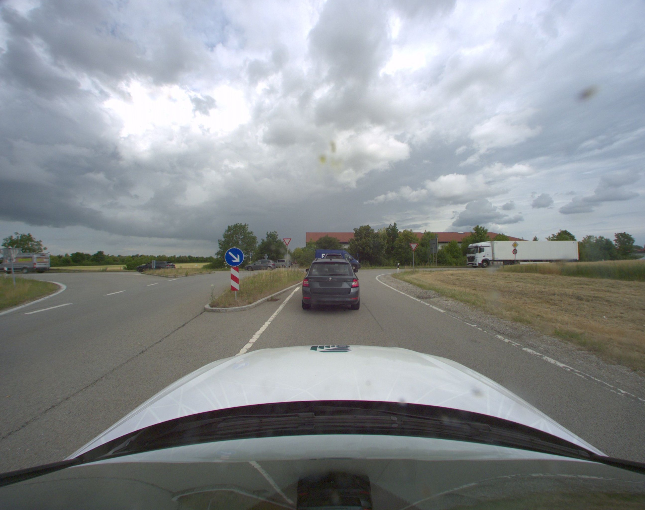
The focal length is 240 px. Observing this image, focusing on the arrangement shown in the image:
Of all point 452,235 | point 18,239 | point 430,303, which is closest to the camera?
point 430,303

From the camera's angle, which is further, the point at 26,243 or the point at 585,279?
the point at 26,243

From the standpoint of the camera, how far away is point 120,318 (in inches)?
247

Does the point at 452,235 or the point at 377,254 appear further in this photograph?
the point at 452,235

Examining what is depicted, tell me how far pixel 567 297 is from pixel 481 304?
4265mm

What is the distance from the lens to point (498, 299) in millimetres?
8809

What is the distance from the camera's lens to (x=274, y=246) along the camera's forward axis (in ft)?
198

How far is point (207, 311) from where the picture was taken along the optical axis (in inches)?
268

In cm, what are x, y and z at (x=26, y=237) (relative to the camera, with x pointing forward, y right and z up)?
(4030, -5018, 258)

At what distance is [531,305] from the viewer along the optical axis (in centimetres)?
799

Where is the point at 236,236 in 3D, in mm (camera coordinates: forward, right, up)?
(44927, -16879, 3116)

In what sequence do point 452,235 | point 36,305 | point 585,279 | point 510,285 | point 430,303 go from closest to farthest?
1. point 430,303
2. point 36,305
3. point 510,285
4. point 585,279
5. point 452,235

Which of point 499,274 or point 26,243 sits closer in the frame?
point 499,274

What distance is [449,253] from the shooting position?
4697 cm

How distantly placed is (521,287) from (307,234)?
206 feet

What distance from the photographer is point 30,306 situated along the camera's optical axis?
8.21 metres

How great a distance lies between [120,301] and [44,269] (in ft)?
123

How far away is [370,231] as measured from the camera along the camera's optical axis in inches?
1854

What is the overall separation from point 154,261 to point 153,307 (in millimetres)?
19831

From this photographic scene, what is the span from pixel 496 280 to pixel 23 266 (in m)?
52.6

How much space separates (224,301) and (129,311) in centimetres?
263

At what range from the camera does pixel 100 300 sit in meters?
9.16

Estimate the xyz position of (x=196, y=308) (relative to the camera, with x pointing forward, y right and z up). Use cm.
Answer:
(718, -387, -163)
